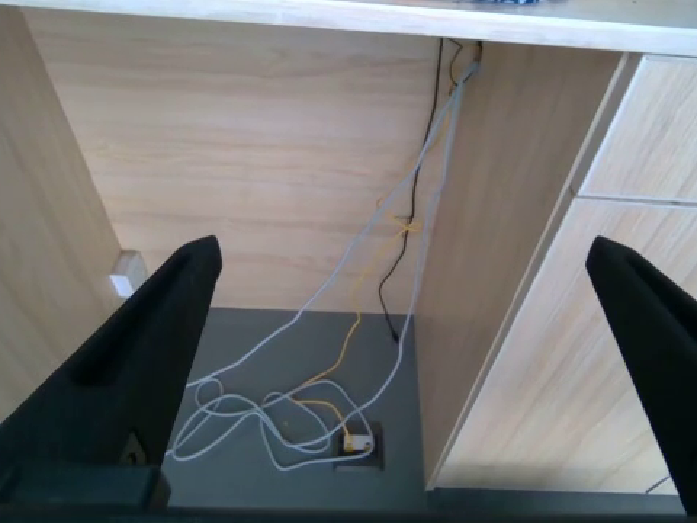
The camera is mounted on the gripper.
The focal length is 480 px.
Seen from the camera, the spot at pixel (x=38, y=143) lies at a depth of 9.7 inches.
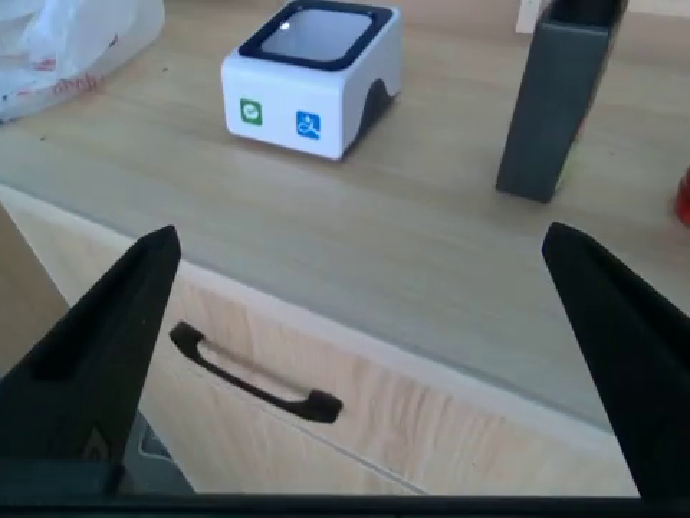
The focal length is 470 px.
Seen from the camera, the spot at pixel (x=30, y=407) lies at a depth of 2.6 inches.
